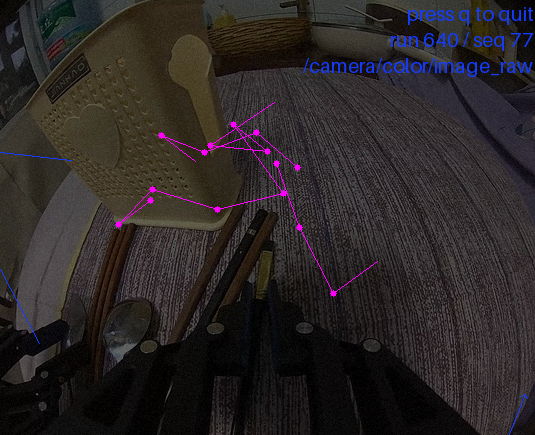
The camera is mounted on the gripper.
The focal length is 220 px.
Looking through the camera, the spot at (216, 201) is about 14.9 cm away.
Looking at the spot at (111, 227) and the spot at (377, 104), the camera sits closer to the spot at (111, 227).
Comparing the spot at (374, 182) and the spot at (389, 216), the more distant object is the spot at (374, 182).
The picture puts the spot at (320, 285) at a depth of 12.5 cm.
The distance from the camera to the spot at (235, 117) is 27.7 cm.
